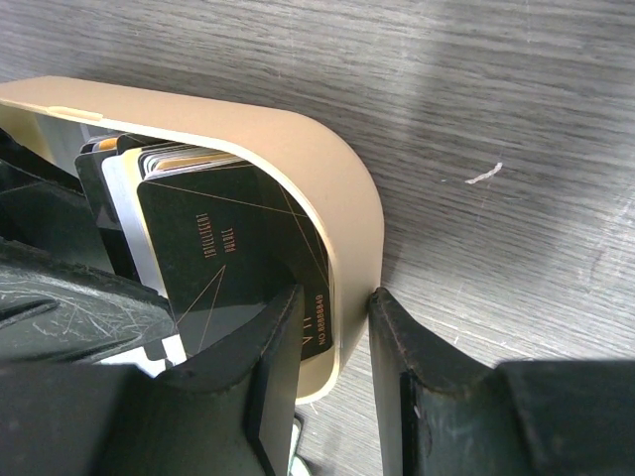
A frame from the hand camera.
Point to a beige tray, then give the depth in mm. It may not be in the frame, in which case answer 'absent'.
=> (344,208), 122 mm
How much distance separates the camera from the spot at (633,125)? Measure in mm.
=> 101 mm
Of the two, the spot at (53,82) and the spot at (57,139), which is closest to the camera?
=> the spot at (53,82)
